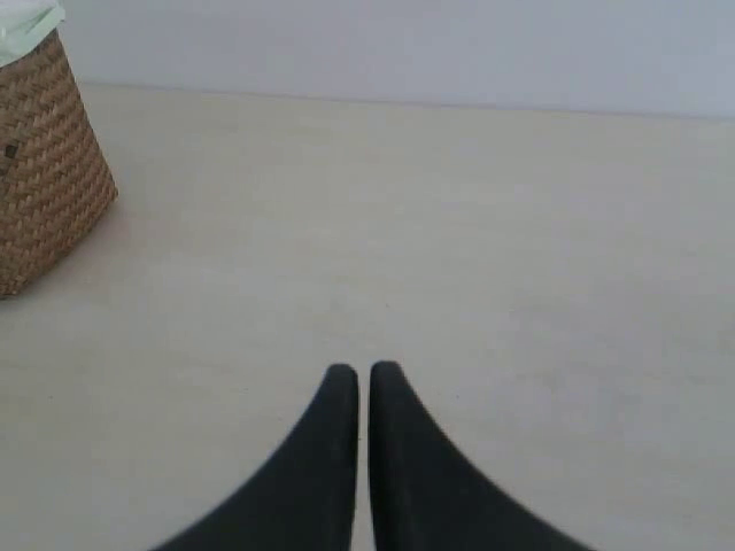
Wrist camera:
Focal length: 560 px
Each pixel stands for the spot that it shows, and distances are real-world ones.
How much is the distance from point (611, 233) to point (152, 214)?
Point (611, 233) and point (152, 214) are 0.388 m apart.
Depth reading at point (72, 41)?
The range from the camera to point (72, 41) is 0.761 m.
How far does the camera sit from point (152, 214)?
From the lens, point (152, 214) is about 0.505 m away.
